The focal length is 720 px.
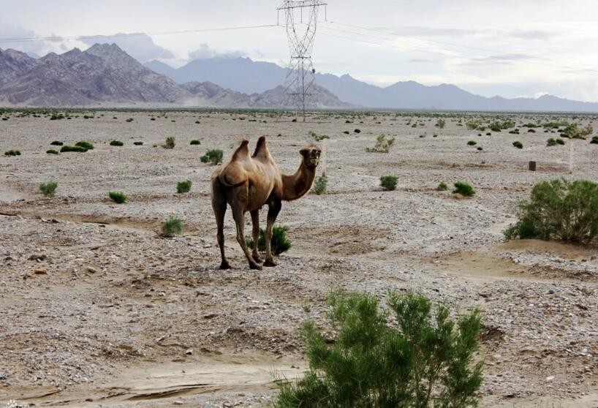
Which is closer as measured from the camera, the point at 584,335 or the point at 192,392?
the point at 192,392

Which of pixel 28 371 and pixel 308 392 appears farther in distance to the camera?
pixel 28 371

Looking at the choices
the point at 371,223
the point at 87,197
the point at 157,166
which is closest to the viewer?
the point at 371,223

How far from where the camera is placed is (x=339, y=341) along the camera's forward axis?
5930 mm

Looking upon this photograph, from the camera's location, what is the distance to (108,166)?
3216 cm

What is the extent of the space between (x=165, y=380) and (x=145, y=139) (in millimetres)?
47177

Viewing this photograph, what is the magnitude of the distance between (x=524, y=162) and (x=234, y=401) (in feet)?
106

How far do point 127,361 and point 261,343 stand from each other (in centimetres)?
167

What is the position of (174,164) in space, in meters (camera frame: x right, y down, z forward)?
(-5.79, -1.85, 33.34)

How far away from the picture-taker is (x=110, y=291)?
37.7 feet

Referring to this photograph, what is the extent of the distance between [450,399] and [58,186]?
2231 cm

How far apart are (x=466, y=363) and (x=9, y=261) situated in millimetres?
9671

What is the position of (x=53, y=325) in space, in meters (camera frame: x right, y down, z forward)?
(-3.26, 1.61, 9.52)

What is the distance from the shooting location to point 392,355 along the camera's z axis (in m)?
5.71

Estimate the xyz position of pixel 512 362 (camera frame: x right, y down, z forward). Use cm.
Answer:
(255, 189, 859)

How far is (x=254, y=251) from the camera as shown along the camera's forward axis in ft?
43.4

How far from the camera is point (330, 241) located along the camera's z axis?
16641mm

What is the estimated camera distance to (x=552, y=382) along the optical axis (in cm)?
791

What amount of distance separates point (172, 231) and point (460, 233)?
22.3 ft

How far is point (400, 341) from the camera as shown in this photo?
227 inches

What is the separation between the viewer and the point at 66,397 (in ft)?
24.1

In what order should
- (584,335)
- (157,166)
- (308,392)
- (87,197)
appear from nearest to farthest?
(308,392) < (584,335) < (87,197) < (157,166)
